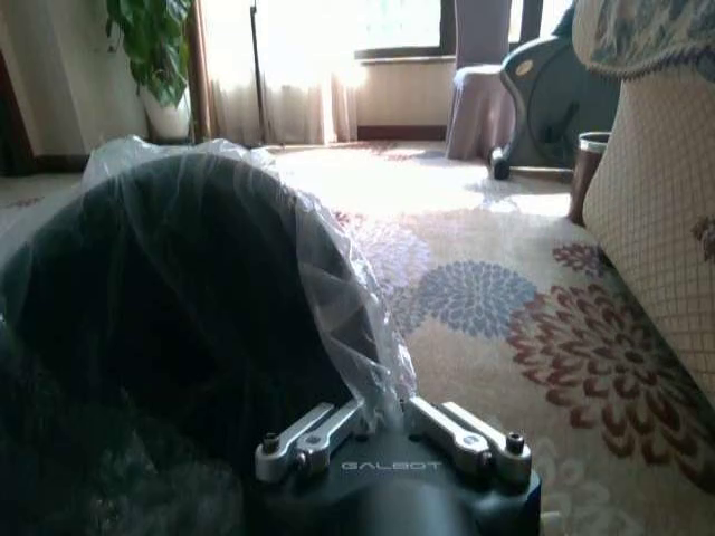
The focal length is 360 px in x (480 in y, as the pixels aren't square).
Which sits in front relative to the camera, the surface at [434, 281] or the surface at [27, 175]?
surface at [434, 281]
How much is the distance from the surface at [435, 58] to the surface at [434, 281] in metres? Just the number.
2.12
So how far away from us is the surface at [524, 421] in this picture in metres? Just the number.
0.73
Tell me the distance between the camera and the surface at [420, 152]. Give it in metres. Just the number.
2.63
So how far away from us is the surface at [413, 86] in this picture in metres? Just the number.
2.92
